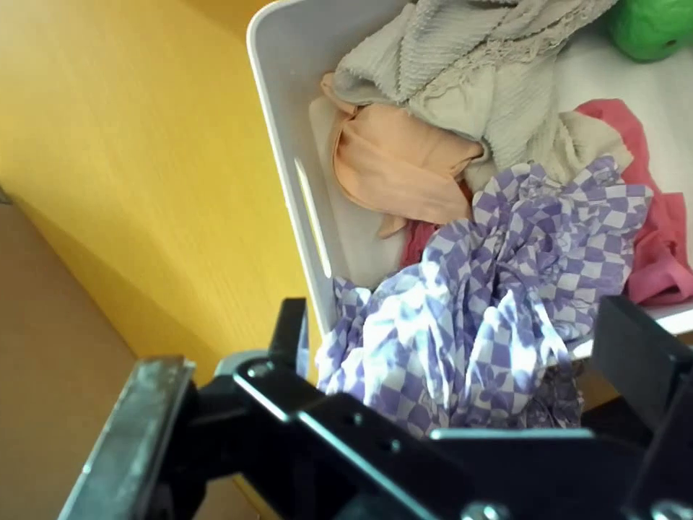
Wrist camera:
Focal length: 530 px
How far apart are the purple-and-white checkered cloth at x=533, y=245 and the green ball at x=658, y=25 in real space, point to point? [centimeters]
21.3 cm.
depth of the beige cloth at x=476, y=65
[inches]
16.3 in.
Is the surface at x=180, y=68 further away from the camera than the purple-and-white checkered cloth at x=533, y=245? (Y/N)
Y.
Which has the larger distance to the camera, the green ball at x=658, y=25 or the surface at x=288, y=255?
The surface at x=288, y=255.
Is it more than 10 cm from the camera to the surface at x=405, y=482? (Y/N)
N.
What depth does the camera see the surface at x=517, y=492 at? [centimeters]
8.0 cm.
